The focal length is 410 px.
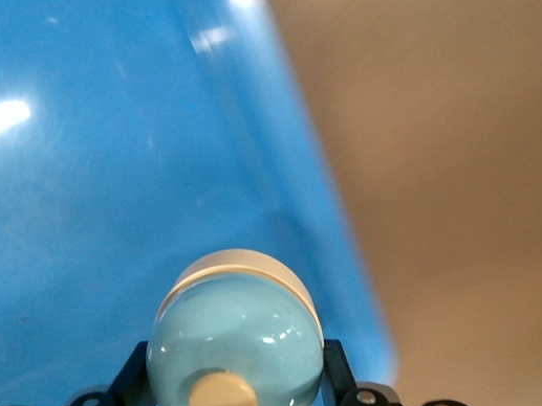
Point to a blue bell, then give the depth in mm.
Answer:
(234, 360), 116 mm

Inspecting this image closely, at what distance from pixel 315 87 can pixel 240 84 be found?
0.033 meters

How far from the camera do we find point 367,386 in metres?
0.119

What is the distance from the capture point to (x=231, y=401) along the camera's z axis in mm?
114

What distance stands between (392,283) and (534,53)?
12.7cm

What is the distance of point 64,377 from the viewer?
196 millimetres

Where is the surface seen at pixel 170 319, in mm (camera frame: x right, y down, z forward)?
(-31, 36, 125)

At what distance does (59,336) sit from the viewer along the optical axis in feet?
0.624

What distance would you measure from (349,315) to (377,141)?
8.9 cm

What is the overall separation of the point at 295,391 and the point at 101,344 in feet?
0.384

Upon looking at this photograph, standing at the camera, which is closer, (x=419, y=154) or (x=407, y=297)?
(x=419, y=154)

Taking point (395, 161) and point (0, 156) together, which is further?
point (395, 161)

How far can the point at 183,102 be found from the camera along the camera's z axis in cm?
17.0

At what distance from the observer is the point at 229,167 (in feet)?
0.590

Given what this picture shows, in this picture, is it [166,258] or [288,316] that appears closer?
[288,316]

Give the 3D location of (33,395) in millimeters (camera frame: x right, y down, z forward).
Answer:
(-118, 96, 196)

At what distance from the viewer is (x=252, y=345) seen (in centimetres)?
11.8

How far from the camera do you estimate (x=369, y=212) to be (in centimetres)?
19.8
